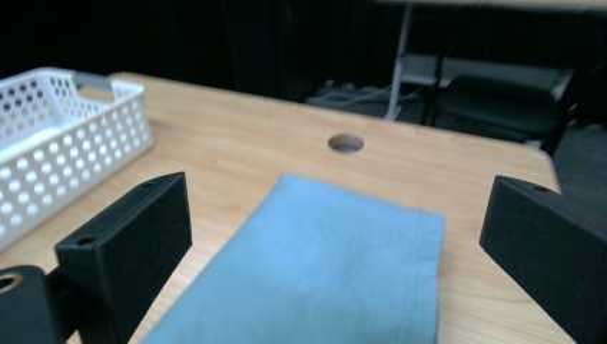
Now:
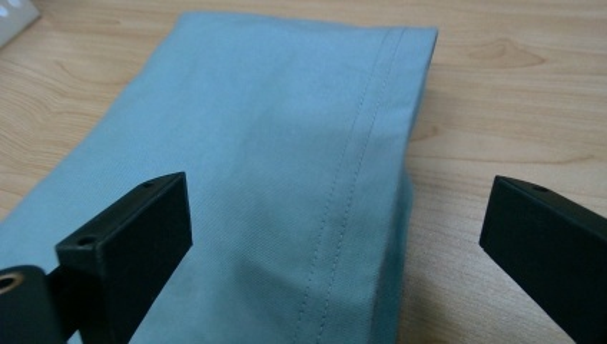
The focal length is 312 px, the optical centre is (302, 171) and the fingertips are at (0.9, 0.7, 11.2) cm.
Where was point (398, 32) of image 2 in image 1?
[425, 215]
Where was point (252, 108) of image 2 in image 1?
[348, 249]
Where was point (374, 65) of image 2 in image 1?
[415, 234]
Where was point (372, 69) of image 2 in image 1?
[415, 237]
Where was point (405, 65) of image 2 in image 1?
[432, 236]
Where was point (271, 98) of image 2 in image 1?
[359, 245]
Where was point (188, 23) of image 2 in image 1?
[289, 182]
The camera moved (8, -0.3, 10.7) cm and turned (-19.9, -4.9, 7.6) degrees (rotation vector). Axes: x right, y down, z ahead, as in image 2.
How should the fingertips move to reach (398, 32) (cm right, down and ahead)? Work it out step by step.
Match in image 1: (425, 215)
Lens distortion: small
Corrected for the turn = (425, 215) rotated by (19.9, 4.9, -7.6) degrees = (458, 85)
Parallax in x = 458 − 398 = 60 px
Pixels from centre = 458 − 302 = 156 px
Depth = (focal length × move right − pixels from centre × move ahead) ÷ parallax = (312 × 8 − 156 × 10.7) ÷ 60 = (2496 − 1669.2) ÷ 60 = 826.8 ÷ 60 = 13.8 cm
Right of the camera = (x − centre x) × depth ÷ focal length = (398 − 302) × 13.8 ÷ 312 = 4.2 cm
Down from the camera = (y − centre y) × depth ÷ focal length = (32 − 171) × 13.8 ÷ 312 = -6.1 cm
From the fingertips = (right, down, depth) − fingertips = (4.2, -6.1, 13.8) − (0.9, 0.7, 11.2) = (3.3, -6.8, 2.6) cm
Is that point where the fingertips would close? no
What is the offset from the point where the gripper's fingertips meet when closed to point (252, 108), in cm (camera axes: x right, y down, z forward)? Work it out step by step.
Match in image 1: (348, 249)
Lens distortion: small
Corrected for the turn = (348, 249) rotated by (19.9, 4.9, -7.6) degrees = (377, 131)
Parallax in x = 377 − 252 = 125 px
Pixels from centre = 377 − 302 = 75 px
Depth = (focal length × move right − pixels from centre × move ahead) ÷ parallax = (312 × 8 − 75 × 10.7) ÷ 125 = (2496 − 802.5) ÷ 125 = 1693.5 ÷ 125 = 13.5 cm
Right of the camera = (x − centre x) × depth ÷ focal length = (252 − 302) × 13.5 ÷ 312 = -2.2 cm
Down from the camera = (y − centre y) × depth ÷ focal length = (108 − 171) × 13.5 ÷ 312 = -2.7 cm
From the fingertips = (right, down, depth) − fingertips = (-2.2, -2.7, 13.5) − (0.9, 0.7, 11.2) = (-3.1, -3.4, 2.3) cm
Is that point where the fingertips would close? no
